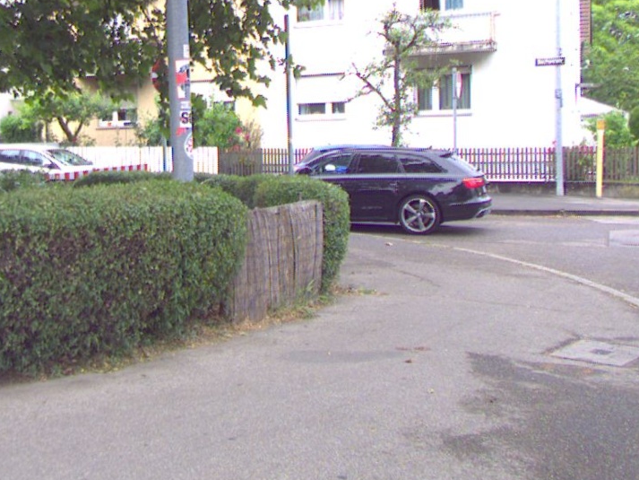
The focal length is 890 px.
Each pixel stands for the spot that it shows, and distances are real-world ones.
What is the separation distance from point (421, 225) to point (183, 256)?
10.6 m

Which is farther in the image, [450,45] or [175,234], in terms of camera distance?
[450,45]

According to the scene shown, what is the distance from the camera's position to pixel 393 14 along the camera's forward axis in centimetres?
2389

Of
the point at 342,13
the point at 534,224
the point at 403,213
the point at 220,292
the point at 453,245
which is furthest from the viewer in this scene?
the point at 342,13

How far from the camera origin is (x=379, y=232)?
565 inches

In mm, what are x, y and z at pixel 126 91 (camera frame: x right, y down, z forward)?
(-2417, -1799, 11027)

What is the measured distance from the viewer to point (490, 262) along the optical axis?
11.2 meters

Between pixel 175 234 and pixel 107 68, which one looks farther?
pixel 107 68

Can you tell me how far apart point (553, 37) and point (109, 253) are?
23319 mm

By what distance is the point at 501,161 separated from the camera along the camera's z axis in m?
23.5

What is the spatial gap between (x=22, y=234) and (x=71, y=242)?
40cm

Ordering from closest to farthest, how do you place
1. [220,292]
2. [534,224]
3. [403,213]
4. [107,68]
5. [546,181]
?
[220,292] < [107,68] < [403,213] < [534,224] < [546,181]

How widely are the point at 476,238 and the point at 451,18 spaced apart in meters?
12.4

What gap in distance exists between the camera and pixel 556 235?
51.3 ft

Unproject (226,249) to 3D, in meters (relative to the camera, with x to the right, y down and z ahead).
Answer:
(-0.65, 0.07, 6.27)

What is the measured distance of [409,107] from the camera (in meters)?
25.3

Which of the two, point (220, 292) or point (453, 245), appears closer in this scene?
point (220, 292)

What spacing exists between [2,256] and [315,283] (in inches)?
146

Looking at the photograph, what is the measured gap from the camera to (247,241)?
6.92 m

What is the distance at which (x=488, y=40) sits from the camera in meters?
25.9

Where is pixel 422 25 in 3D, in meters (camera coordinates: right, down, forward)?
(2.58, -5.33, 23.83)

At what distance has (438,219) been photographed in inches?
629

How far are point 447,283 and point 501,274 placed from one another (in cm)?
102
